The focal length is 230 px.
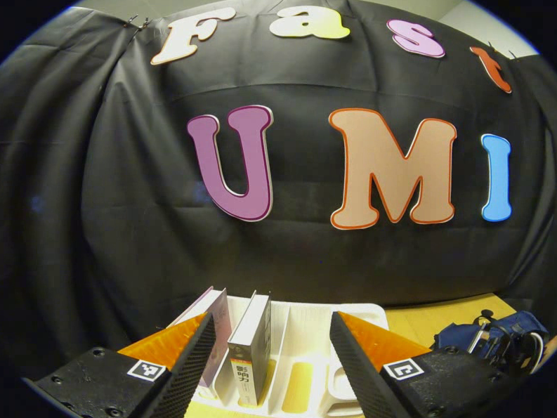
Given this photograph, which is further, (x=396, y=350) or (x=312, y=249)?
(x=312, y=249)

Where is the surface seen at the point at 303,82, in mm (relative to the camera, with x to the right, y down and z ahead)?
(66, -370, 492)

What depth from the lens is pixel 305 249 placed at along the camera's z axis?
0.576 metres

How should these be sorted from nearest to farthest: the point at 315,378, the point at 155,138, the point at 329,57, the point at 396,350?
the point at 396,350 → the point at 315,378 → the point at 329,57 → the point at 155,138

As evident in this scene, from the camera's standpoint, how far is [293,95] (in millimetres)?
501

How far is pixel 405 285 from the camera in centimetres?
55.2

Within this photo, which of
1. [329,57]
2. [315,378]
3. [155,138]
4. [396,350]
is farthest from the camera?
[155,138]

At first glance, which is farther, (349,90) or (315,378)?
(349,90)

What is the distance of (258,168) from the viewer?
1.498 feet

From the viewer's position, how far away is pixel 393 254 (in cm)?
52.6

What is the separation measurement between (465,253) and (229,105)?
828mm

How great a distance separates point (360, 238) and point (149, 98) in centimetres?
82.7

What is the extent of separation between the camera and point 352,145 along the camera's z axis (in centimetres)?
46.0

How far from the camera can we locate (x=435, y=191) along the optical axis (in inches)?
18.16

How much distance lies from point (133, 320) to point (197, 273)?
1.045ft

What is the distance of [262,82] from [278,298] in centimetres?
71.0

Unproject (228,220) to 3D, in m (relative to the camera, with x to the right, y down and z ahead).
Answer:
(-0.141, 0.038, 0.623)

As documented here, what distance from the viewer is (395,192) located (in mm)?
473

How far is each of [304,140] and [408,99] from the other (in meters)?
0.310

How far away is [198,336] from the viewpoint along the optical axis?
10.1 cm

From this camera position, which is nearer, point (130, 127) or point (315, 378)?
point (315, 378)

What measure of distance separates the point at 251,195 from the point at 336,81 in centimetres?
40.0

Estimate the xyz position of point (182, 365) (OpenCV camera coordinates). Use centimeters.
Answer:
(-4.3, 7.9, 7.0)
